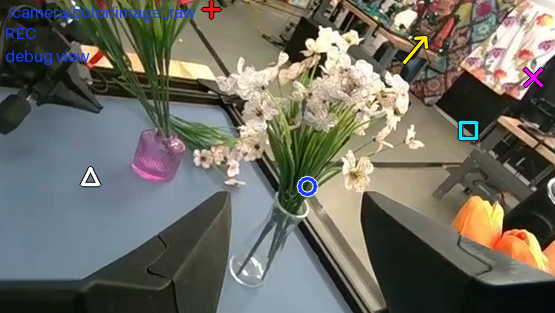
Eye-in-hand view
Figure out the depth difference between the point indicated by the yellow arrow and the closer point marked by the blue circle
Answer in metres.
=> That's about 3.06 m.
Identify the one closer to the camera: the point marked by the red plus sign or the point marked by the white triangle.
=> Pretty sure it's the point marked by the white triangle.
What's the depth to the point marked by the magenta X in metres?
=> It's roughly 3.79 m from the lens.
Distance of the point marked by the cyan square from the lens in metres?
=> Roughly 4.60 m from the viewpoint.
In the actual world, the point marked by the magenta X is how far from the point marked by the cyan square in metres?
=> Looks like 1.01 m.
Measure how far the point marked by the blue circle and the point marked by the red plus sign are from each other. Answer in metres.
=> The distance is about 3.98 m.
